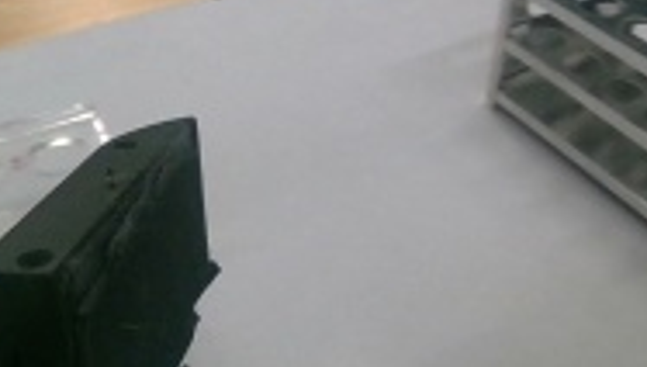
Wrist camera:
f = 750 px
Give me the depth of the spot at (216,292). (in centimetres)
28.4 cm
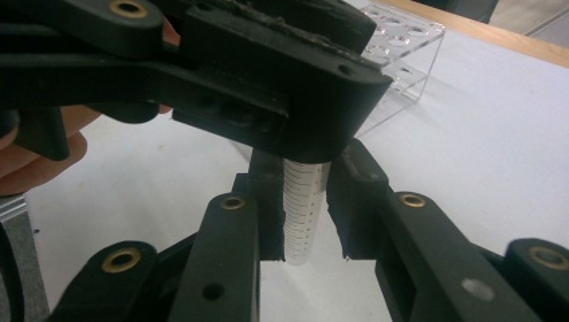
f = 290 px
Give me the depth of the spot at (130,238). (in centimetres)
20.0 cm
